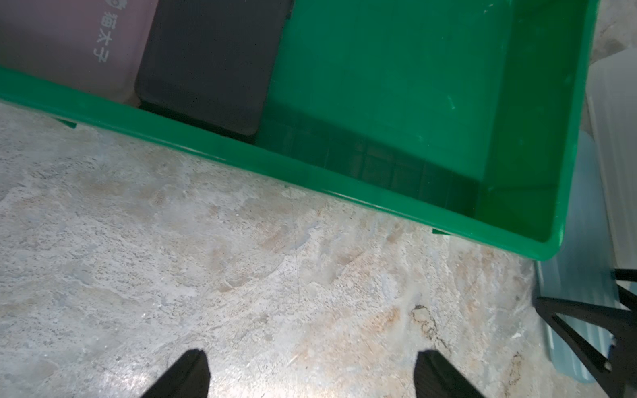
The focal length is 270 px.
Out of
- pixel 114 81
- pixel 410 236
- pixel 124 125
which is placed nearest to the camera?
pixel 124 125

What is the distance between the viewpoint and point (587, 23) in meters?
0.200

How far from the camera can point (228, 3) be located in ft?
0.517

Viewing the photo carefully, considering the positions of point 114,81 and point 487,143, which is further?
point 487,143

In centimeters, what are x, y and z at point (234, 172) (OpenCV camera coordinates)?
(-5.8, -1.6, 18.4)

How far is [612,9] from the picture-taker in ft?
1.022

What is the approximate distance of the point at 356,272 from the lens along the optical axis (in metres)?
0.208

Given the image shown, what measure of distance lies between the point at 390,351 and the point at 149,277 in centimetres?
18.4

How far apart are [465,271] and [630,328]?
0.364 feet

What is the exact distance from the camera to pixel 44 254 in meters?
0.152

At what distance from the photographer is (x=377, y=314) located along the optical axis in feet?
0.696

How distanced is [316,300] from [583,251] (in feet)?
0.911

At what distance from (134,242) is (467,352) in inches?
10.83

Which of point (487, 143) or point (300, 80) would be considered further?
point (487, 143)

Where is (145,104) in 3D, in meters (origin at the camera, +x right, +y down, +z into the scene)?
(-0.094, -0.048, 0.147)

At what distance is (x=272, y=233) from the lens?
0.190m

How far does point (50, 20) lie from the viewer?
138mm

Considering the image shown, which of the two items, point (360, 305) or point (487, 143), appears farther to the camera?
point (487, 143)

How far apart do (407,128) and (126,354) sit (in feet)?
0.804

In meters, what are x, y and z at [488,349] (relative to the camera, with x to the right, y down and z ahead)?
(0.154, 0.128, 0.244)

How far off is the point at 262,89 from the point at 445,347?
239 millimetres

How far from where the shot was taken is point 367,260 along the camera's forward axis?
0.211m

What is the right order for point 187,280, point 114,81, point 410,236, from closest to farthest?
point 114,81 → point 187,280 → point 410,236
